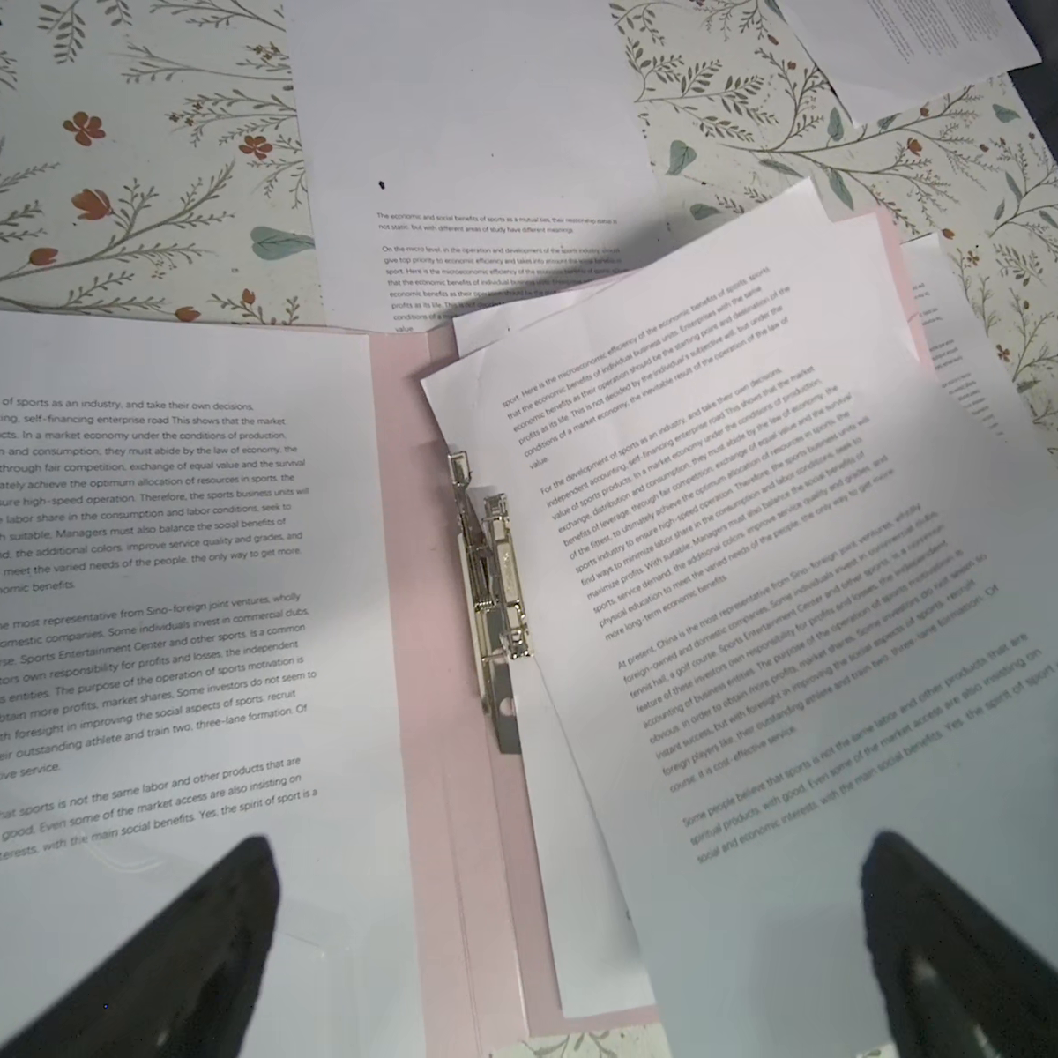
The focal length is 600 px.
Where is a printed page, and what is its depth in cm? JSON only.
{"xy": [65, 626], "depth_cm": 23.7}
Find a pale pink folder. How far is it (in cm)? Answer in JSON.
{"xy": [488, 972], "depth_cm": 25.0}
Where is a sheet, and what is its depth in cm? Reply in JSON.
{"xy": [494, 200], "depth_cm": 34.4}
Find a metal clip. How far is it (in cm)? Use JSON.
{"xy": [482, 541], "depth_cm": 28.6}
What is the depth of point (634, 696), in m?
0.276
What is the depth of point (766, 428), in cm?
28.1
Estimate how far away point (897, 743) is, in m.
0.218
